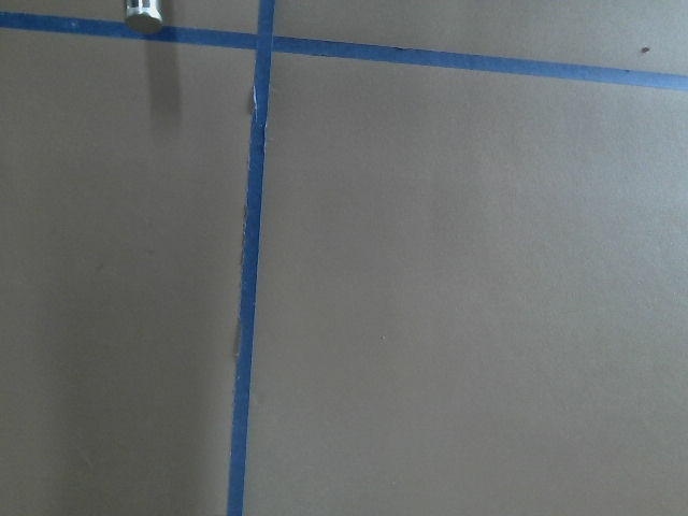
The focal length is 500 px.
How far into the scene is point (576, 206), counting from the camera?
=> 33.7 centimetres
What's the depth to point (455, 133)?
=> 32.9 centimetres
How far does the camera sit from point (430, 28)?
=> 32.7 centimetres
